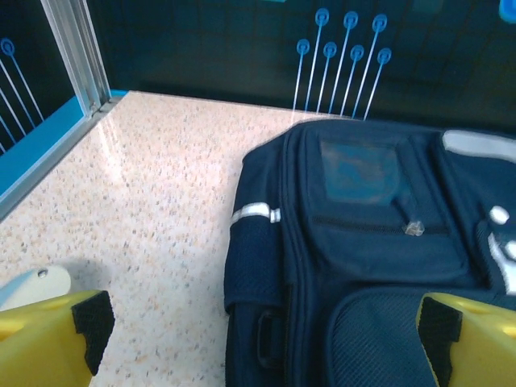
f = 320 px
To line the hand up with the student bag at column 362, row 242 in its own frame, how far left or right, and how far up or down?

Right 7.2 cm, then down 6.2 cm.

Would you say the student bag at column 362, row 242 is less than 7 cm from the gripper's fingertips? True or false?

False.

